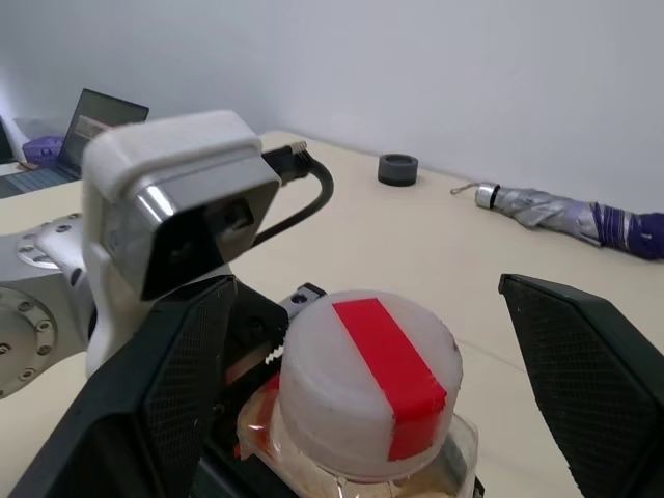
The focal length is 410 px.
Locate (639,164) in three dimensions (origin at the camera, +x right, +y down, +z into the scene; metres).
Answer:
(0.412, -0.112, 0.532)

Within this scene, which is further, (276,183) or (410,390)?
(276,183)

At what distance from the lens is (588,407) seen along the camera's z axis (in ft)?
0.229

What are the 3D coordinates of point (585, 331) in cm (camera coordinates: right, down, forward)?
(4.6, 1.4, 7.2)

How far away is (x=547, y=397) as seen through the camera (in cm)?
8.3

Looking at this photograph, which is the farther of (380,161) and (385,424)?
(380,161)

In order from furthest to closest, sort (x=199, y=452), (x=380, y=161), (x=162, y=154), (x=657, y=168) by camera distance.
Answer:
(x=380, y=161) > (x=657, y=168) > (x=162, y=154) > (x=199, y=452)

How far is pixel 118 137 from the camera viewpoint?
0.098m

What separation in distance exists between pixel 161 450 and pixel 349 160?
28.47 inches

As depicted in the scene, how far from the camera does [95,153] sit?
9.8cm

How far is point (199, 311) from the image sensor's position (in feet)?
0.265

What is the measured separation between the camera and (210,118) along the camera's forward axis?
0.381 feet

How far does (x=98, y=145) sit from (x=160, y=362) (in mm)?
61

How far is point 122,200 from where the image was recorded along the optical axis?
3.88 inches

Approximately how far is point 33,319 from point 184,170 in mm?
127

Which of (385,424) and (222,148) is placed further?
(222,148)

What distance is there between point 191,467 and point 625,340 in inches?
3.02

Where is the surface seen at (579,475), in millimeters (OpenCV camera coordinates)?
(45, 40, 72)

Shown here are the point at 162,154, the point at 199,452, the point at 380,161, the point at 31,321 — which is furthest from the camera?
the point at 380,161

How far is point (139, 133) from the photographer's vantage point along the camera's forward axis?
101 millimetres

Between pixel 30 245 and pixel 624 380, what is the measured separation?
219 mm

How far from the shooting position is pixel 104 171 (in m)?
0.096

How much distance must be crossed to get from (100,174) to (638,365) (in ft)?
0.372
